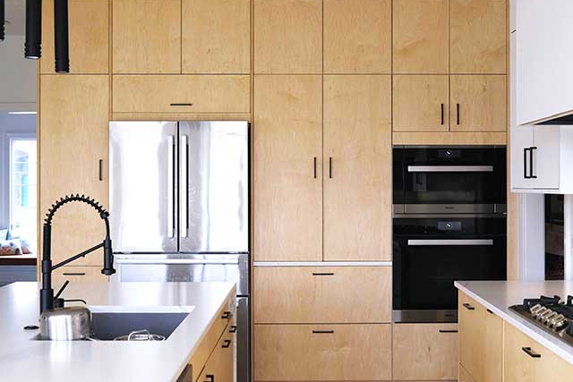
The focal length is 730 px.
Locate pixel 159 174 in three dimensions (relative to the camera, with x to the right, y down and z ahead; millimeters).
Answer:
(-782, -100, 4567)

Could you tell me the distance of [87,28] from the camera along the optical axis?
4718 mm

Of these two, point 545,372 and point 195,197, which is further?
point 195,197

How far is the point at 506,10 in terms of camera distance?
15.3 ft

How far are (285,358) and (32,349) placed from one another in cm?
280

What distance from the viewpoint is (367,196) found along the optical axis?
470cm

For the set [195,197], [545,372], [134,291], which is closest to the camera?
[545,372]

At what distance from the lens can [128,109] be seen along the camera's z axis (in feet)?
15.5

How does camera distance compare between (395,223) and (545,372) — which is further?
(395,223)

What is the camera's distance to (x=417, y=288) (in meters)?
4.70

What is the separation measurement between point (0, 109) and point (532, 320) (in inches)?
208

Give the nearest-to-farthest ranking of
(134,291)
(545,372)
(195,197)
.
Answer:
(545,372)
(134,291)
(195,197)

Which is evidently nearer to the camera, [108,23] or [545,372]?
[545,372]

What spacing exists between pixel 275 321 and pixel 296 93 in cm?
147

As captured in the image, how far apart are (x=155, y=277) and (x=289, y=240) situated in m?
0.87

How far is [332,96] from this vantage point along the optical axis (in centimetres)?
470

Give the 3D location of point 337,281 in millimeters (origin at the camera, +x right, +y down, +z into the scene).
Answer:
(331, 580, 4697)

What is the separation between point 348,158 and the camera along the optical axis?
15.4 feet

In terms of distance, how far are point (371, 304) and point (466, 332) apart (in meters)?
1.40

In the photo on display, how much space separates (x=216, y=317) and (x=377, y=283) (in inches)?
85.8

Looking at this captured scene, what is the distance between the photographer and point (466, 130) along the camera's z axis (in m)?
4.67

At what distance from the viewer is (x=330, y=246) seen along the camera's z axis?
15.4 feet

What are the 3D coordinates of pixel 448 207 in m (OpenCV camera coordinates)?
(1.04, 0.10, 4.68)
